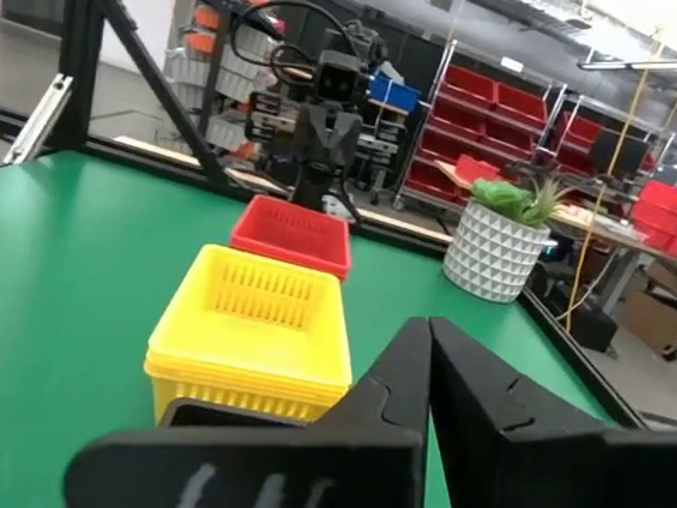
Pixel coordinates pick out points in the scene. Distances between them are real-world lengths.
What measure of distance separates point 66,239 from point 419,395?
0.470 metres

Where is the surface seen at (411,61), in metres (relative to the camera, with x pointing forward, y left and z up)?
(3.643, -0.588, 1.547)

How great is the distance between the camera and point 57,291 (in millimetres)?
376

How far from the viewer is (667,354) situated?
2.852m

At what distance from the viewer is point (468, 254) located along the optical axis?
64.0 cm

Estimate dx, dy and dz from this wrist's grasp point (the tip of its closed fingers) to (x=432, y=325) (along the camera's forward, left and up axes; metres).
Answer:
(-0.009, 0.001, 0.004)

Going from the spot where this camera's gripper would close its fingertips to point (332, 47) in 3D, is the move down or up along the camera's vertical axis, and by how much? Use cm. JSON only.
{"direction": "up", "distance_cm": 26.0}

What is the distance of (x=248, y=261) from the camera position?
373 mm

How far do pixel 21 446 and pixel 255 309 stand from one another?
0.174m

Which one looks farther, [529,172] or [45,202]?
[529,172]

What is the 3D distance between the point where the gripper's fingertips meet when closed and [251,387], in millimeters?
163

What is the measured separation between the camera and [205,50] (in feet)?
7.804

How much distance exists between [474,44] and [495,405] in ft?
15.528

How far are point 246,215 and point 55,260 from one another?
16.4 centimetres

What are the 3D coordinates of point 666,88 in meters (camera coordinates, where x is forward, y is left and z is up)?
(4.049, -3.114, 1.579)

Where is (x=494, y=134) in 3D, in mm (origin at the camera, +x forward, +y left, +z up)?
(3740, -1310, 1001)

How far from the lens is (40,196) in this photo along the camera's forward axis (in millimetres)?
520

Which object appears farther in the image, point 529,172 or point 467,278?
point 529,172

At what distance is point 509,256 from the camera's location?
612mm

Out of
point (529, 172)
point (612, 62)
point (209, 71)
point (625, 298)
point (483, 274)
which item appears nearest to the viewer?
point (483, 274)

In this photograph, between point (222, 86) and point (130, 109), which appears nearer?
point (222, 86)

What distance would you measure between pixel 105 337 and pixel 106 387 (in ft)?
0.170

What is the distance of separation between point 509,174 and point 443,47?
1.349 meters

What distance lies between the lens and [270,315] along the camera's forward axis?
387 mm

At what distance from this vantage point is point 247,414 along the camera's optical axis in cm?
22.2

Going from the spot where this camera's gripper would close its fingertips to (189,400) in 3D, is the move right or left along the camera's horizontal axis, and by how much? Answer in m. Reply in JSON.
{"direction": "left", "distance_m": 0.090}

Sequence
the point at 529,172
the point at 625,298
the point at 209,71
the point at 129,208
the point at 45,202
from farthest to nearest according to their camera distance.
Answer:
1. the point at 625,298
2. the point at 529,172
3. the point at 209,71
4. the point at 129,208
5. the point at 45,202
